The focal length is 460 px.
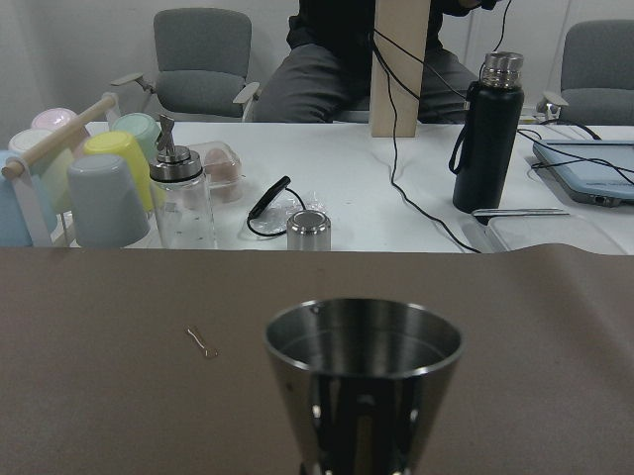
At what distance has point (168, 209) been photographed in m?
0.462

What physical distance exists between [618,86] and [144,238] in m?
1.938

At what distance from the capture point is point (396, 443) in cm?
16.2

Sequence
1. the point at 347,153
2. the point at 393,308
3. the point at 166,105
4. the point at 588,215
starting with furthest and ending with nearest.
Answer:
1. the point at 166,105
2. the point at 347,153
3. the point at 588,215
4. the point at 393,308

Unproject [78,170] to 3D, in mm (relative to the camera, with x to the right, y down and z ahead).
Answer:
(-230, -67, 444)

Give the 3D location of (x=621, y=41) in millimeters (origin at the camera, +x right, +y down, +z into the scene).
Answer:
(1121, -735, 1686)

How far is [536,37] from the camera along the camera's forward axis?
2086 millimetres

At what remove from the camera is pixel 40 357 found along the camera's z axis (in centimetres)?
31.5

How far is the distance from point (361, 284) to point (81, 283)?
0.764 feet

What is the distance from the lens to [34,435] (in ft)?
0.868

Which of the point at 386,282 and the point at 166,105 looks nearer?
the point at 386,282

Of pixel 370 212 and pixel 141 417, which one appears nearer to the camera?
pixel 141 417

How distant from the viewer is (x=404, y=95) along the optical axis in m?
0.935

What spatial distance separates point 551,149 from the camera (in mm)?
844

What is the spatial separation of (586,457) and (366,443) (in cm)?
17.2

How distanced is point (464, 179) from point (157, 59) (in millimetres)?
1831

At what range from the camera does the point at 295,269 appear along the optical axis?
0.401 meters

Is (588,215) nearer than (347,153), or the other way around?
(588,215)

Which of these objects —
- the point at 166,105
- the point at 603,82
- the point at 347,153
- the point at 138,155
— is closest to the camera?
the point at 138,155

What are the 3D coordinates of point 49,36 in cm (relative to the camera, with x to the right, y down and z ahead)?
(-118.1, -89.9, 201.5)

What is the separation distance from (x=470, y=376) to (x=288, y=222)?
1.076ft

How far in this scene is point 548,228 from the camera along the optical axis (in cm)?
59.9

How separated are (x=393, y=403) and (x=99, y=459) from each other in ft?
0.617
